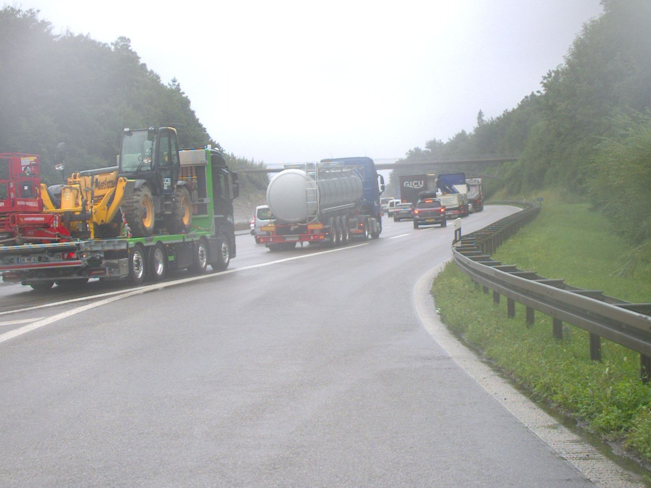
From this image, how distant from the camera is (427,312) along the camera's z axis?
72.8ft

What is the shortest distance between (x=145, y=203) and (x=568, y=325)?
1751 centimetres

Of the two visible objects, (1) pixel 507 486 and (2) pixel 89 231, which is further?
(2) pixel 89 231

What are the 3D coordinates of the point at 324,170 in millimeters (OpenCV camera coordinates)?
(-44, -2669, 52068)

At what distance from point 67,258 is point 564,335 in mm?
15089

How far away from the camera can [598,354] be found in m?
13.7

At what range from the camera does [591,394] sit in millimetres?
10997

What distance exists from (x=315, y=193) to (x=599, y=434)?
4242cm

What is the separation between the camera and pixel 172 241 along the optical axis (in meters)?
32.3

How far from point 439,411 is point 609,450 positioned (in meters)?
1.86

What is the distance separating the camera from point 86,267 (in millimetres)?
27885

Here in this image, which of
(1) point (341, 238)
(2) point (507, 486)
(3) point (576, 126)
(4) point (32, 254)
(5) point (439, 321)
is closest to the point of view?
(2) point (507, 486)

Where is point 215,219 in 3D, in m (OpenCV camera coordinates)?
(-2.82, -0.62, 36.58)

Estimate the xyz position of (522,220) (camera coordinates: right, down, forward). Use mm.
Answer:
(7343, -868, 52959)

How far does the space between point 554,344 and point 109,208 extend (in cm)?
1806

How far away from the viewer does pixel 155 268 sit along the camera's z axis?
31392 mm

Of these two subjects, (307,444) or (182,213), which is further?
(182,213)

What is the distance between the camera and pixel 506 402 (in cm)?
1171

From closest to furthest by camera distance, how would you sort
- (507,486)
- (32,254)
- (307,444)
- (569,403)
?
(507,486) → (307,444) → (569,403) → (32,254)

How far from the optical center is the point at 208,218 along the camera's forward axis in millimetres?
36587

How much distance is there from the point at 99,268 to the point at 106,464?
20.9 metres

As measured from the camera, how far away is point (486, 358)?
1522cm
